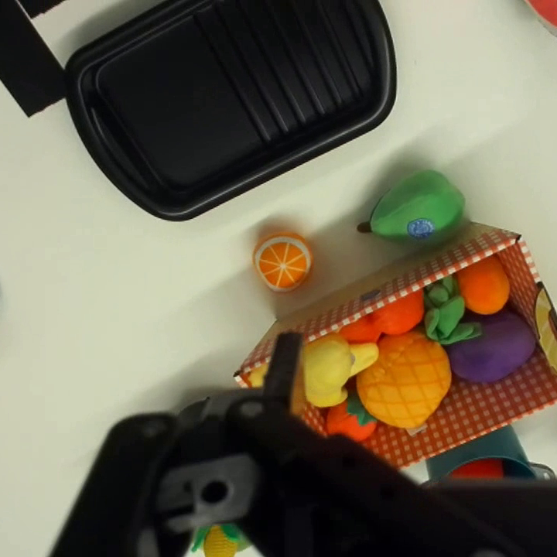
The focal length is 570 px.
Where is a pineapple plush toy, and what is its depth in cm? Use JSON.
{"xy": [401, 385], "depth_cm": 51.9}
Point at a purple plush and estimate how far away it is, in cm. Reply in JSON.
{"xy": [487, 357], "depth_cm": 52.7}
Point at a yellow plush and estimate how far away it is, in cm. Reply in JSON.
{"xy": [333, 360], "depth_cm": 46.9}
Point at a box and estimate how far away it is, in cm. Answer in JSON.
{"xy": [481, 407], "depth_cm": 54.8}
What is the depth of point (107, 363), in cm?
59.0
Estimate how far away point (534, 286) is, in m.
0.469
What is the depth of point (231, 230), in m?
0.529
